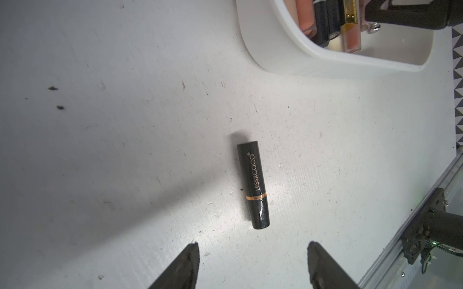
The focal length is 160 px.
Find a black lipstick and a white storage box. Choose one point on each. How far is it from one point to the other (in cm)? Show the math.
Black lipstick: pixel (253, 184), depth ≈ 15.0 cm
White storage box: pixel (287, 57), depth ≈ 12.8 cm
Offset across the image ≈ 10.1 cm
Depth offset = 15.0 - 12.8 = 2.2 cm
Distance = sqrt(offset across the image^2 + depth offset^2) = sqrt(10.1^2 + 2.2^2) = 10.3 cm
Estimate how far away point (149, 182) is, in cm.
12.9
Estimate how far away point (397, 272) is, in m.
0.336
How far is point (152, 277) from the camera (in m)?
0.133
